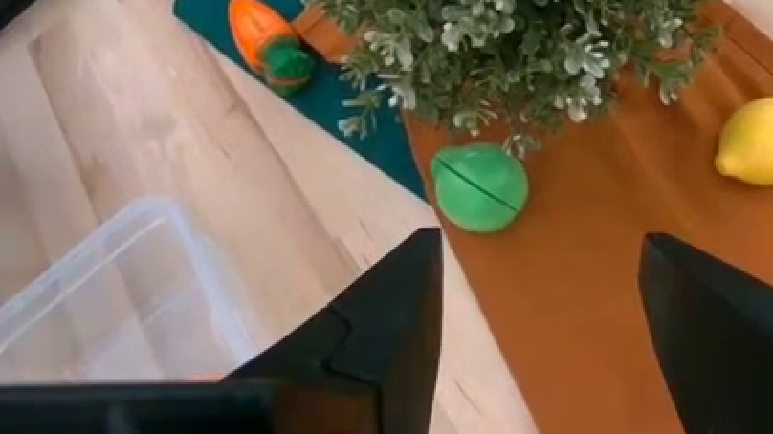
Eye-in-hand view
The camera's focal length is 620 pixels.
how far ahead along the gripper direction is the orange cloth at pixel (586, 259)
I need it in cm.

About 20.2 cm

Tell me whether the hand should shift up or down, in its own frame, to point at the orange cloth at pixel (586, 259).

Down

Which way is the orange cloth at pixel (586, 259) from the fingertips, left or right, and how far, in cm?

Right: 5.1 cm

